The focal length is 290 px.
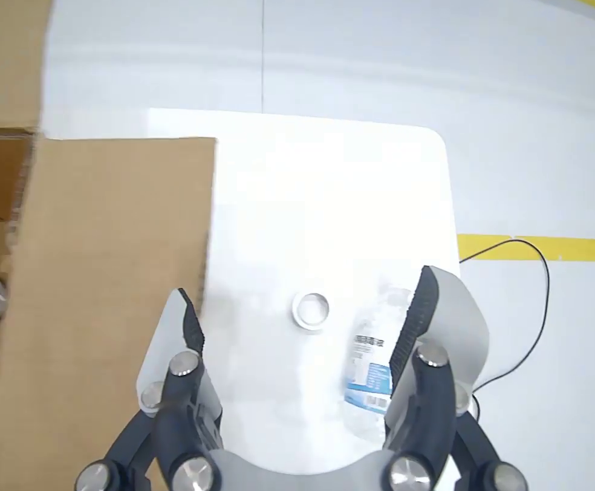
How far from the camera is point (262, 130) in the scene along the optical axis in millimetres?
398

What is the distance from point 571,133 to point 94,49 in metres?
2.049

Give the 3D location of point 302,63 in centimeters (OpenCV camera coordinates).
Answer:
(1.7, -71.1, 120.8)

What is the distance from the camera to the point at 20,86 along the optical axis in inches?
7.54

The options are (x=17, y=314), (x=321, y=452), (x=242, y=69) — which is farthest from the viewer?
(x=242, y=69)

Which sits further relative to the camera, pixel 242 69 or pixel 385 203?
pixel 242 69

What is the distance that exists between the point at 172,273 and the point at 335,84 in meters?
1.218

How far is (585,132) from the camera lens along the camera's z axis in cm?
128.8

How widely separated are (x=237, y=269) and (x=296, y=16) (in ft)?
4.446

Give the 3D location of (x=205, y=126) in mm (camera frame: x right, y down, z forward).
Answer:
(-118, -147, 393)

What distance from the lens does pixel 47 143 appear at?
0.202m

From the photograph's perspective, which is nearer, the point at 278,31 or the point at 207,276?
the point at 207,276

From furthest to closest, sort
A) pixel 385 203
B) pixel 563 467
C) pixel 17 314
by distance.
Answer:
1. pixel 563 467
2. pixel 385 203
3. pixel 17 314

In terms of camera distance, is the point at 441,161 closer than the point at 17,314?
No

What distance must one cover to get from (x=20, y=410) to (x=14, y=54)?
221 millimetres

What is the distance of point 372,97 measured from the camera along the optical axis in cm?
119.5

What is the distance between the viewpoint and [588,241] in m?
1.032

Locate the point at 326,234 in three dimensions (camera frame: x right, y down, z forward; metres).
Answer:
(0.034, -0.007, 0.367)

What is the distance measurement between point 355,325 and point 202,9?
4.774ft

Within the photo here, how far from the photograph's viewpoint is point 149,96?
1.094 metres

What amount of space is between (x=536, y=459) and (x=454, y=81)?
145.9cm

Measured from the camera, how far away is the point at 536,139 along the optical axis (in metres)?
1.224

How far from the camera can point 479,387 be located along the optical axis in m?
0.808
